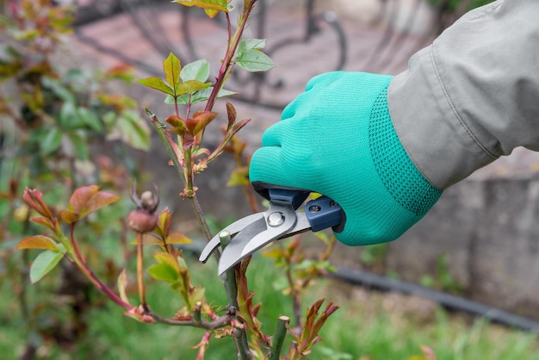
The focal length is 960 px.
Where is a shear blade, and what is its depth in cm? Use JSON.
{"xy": [232, 232], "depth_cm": 70.9}
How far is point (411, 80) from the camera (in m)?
0.767
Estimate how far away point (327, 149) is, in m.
0.773
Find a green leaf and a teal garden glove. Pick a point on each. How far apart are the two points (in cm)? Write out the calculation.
Green leaf: pixel (199, 96), depth ≈ 65.1 cm
Teal garden glove: pixel (346, 158), depth ≈ 77.3 cm
Offset in the image plane ≈ 11.7 cm
Depth offset = 77.3 - 65.1 = 12.2 cm
Total distance = √(offset in the image plane² + depth offset²) = √(11.7² + 12.2²) = 16.9 cm
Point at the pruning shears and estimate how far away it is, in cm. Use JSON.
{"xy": [275, 225], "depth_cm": 71.3}
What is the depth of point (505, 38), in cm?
74.2
